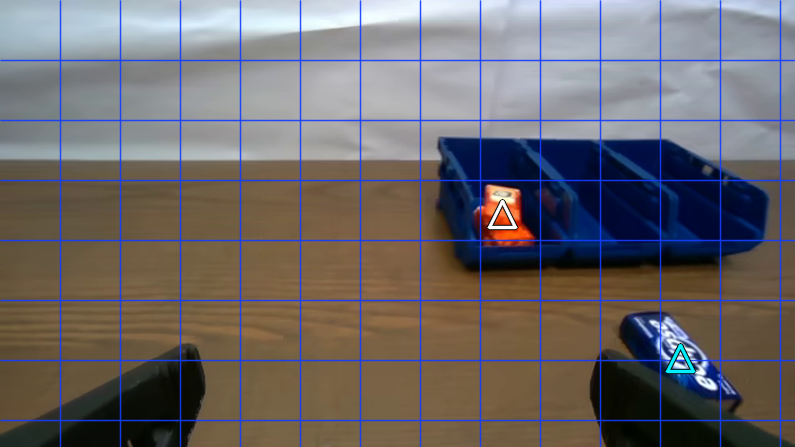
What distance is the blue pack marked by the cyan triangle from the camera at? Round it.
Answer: It's 28 cm away.
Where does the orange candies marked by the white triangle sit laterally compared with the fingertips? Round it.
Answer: Estimate: 9 cm to the right.
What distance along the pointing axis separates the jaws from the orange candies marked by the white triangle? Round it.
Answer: Roughly 30 cm ahead of the tips.
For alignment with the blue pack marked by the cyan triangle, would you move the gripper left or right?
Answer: Confirmed: right.
